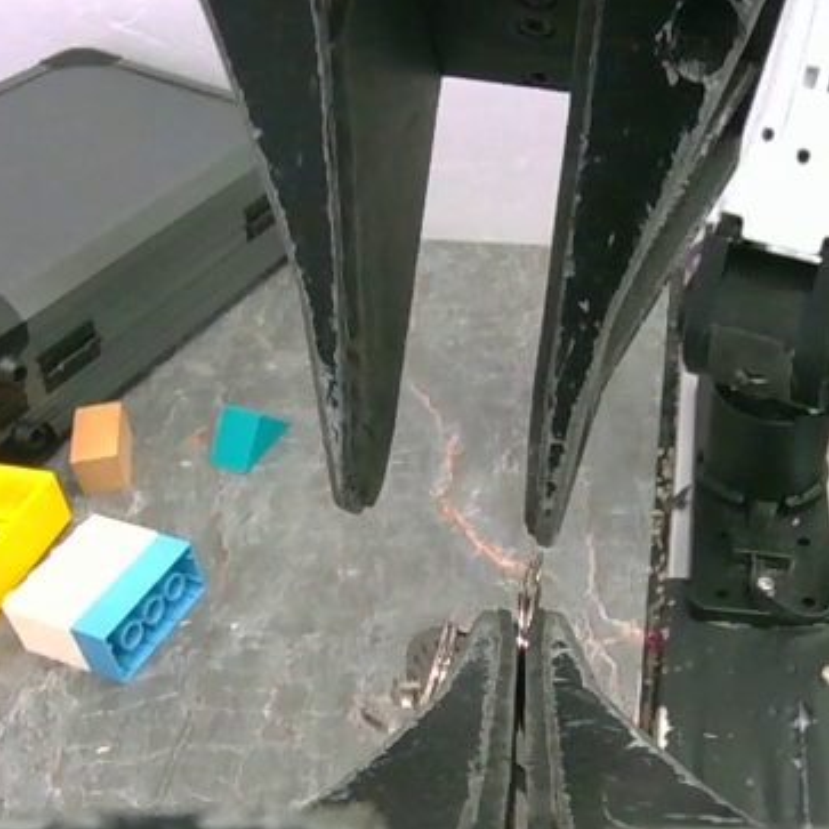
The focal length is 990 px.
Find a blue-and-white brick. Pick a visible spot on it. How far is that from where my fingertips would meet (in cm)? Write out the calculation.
Where the fingertips would meet: at (523, 636), depth ≈ 14.9 cm
Blue-and-white brick: at (106, 594), depth ≈ 43.9 cm
Ahead = object depth - fingertip depth = 43.9 - 14.9 = 29.0 cm
Right of the fingertips ≈ -19.0 cm
Down from the fingertips ≈ 1.8 cm
Total distance = √(ahead² + right² + down²) = √(29.0² + (-19.0)² + 1.8²) = 34.7 cm
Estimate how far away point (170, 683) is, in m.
0.442
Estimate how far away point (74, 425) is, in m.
0.544
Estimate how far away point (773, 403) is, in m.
0.460
